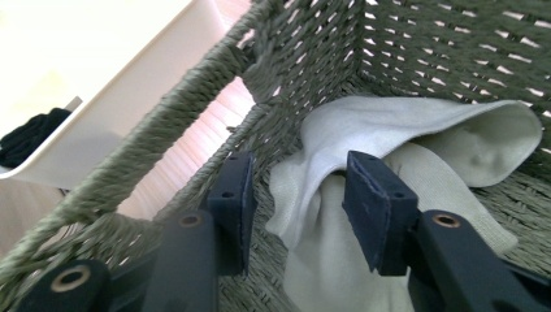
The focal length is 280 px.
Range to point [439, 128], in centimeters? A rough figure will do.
13 centimeters.
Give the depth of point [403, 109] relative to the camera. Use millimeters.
157 millimeters.
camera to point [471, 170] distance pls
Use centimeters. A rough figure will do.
17 centimeters.
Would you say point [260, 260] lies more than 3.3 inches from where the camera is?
Yes.
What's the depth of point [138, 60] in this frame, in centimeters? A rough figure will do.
19 centimeters.
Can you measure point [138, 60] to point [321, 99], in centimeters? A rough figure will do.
13 centimeters.
